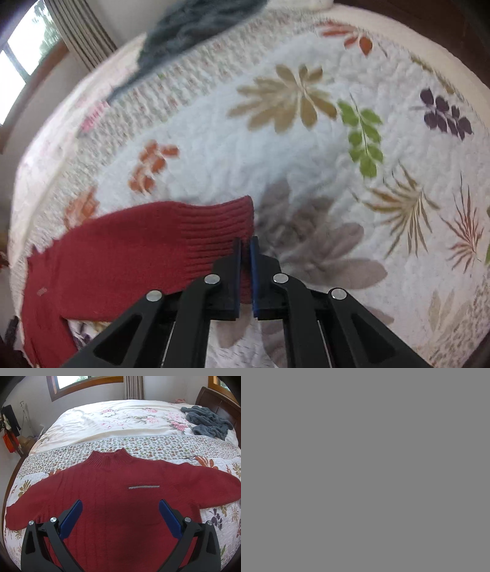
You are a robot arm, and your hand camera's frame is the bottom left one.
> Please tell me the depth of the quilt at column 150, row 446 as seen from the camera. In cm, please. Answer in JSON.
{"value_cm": 35.2}
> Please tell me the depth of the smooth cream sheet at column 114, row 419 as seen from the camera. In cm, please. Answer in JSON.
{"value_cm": 53.9}
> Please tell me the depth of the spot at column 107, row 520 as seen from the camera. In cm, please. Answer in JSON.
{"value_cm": 18.6}
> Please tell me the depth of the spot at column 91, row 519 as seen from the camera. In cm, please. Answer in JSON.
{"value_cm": 18.4}
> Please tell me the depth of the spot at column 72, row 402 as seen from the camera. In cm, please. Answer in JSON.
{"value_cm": 113.8}
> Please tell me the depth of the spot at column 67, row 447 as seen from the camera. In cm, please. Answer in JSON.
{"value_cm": 39.5}
